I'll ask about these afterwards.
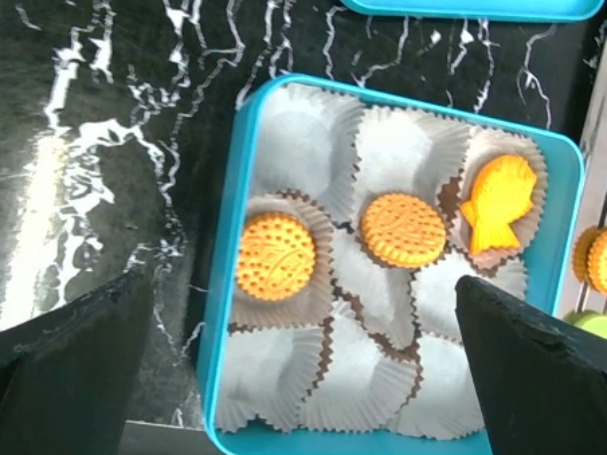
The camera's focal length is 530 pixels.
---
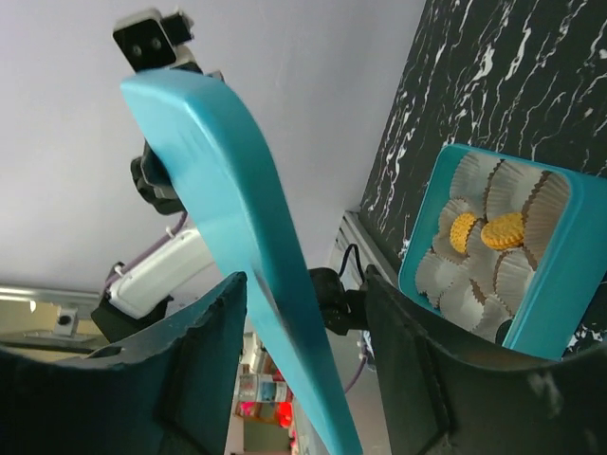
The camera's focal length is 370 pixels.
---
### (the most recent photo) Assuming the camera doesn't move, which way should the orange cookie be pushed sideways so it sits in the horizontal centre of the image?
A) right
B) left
B) left

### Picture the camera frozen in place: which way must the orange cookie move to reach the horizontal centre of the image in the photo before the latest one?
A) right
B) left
B) left

